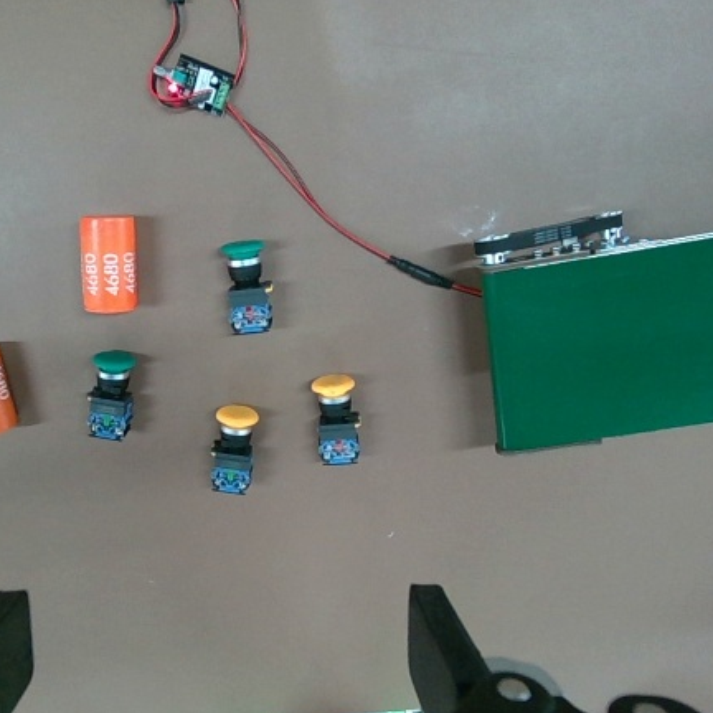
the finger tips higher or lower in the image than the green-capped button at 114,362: lower
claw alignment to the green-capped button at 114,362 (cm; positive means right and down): (-12.6, -2.4)
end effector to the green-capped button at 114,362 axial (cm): 41.7
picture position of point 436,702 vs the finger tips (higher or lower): lower
